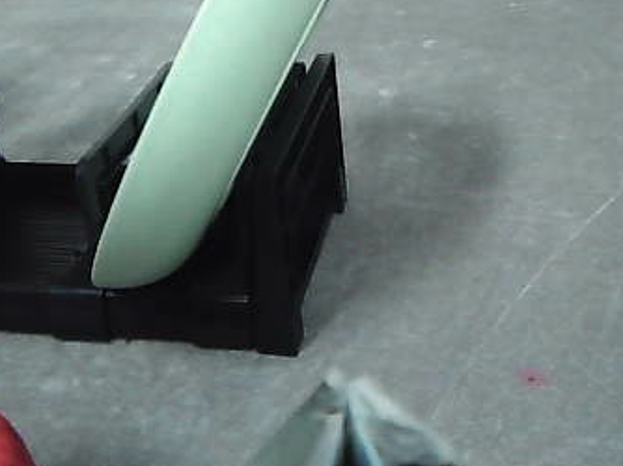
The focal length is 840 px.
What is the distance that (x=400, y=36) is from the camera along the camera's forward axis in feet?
1.965

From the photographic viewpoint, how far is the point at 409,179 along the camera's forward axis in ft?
1.413

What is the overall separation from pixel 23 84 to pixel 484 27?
0.325 meters

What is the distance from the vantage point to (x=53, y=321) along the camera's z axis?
346 mm

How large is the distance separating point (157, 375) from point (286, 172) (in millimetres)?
93

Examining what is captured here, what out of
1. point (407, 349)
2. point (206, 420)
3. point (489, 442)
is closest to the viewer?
point (489, 442)

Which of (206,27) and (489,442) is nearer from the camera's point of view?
(206,27)

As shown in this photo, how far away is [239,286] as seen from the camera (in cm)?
32.4

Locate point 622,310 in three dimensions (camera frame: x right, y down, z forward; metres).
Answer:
(0.123, 0.031, 0.329)

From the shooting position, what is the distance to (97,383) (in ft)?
1.065

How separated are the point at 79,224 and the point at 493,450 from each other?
23.5 cm

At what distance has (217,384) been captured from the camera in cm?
31.7

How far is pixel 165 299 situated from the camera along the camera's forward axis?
12.94 inches

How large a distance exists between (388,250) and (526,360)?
0.302 feet

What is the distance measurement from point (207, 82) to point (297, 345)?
0.126 metres

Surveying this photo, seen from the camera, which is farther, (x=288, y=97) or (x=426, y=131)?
(x=426, y=131)

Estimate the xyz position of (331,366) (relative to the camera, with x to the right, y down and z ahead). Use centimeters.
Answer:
(0.7, 5.1, 31.9)

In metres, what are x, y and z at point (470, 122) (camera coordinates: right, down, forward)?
(0.092, -0.064, 0.479)

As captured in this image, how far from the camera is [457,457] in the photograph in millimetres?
276

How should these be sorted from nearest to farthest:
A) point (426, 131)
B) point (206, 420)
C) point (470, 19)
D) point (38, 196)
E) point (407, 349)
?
point (206, 420) < point (407, 349) < point (38, 196) < point (426, 131) < point (470, 19)

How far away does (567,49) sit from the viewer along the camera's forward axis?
21.75 inches

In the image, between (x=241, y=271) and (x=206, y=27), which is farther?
(x=241, y=271)

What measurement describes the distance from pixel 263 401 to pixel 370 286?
77 mm
